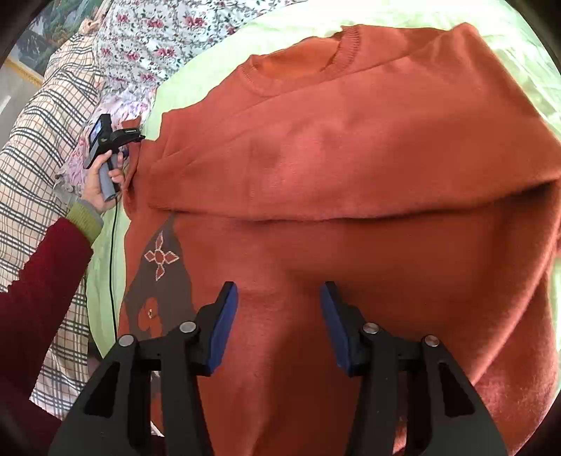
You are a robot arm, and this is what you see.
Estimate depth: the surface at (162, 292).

Approximately 193mm.

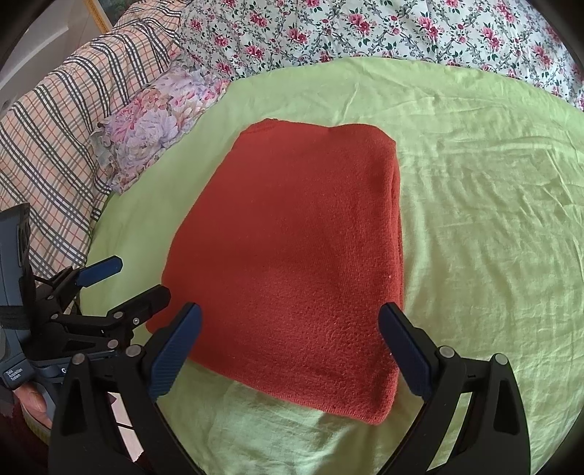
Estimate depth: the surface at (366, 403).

Approximately 108mm.

